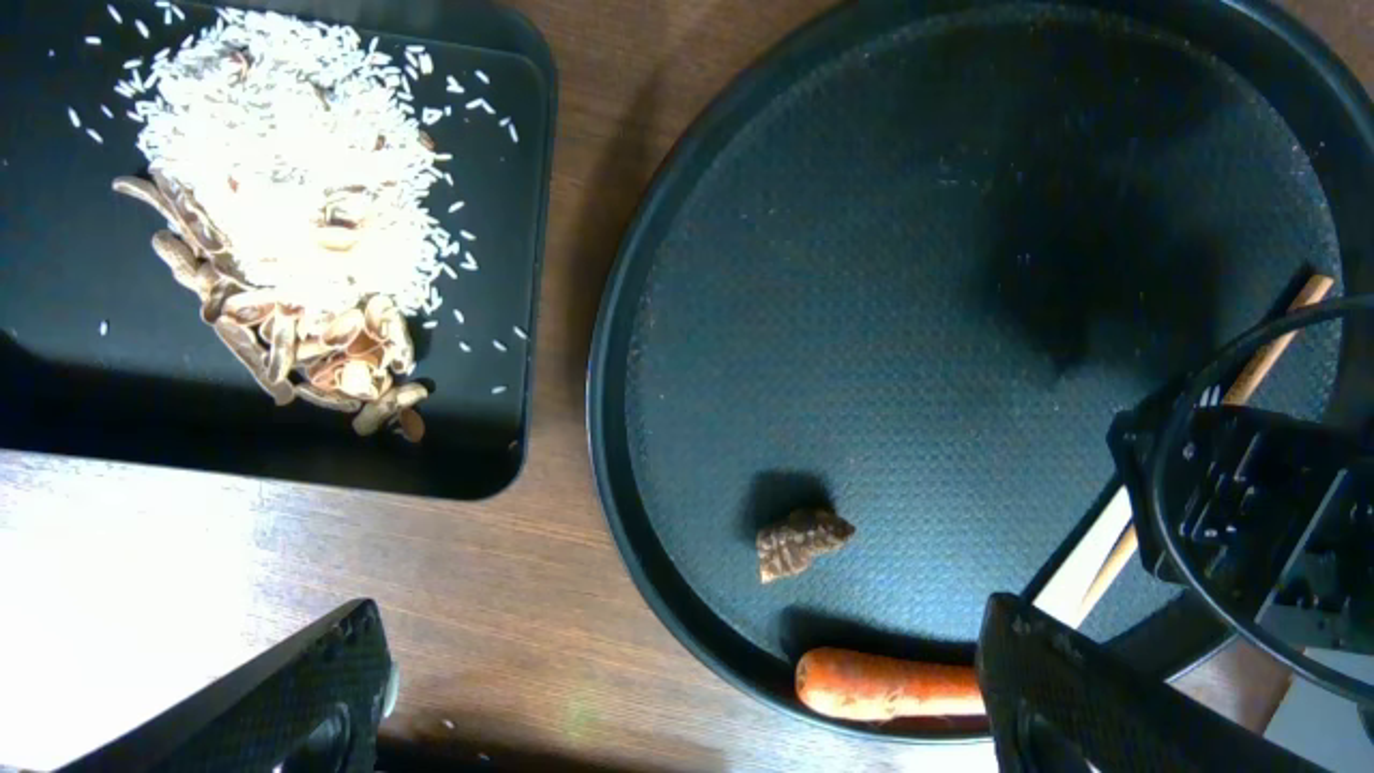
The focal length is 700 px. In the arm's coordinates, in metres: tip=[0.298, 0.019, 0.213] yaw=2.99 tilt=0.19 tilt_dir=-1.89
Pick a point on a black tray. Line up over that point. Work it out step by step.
Black tray: at (136, 396)
Spot straight below the gripper: (671, 330)
Offset right in the image ≈ -0.238 m
Offset up in the image ≈ -0.029 m
Image right, in the arm's axes = (cos(yaw), sin(yaw)) = (cos(2.99), sin(2.99)) = (-0.989, 0.151)
Image up, in the arm's axes = (-sin(yaw), cos(yaw)) = (-0.151, -0.989)
Move = offset right × image right + offset up × image up = -0.238 × (-0.989, 0.151) + (-0.029) × (-0.151, -0.989) = (0.240, -0.007) m
Target = tip + move = (0.298, 0.019) + (0.240, -0.007) = (0.538, 0.012) m
Length of the move = √(0.240² + (-0.007)²) = 0.240 m
Already lined up (within 0.02 m)? 0.240 ≥ 0.02, so no
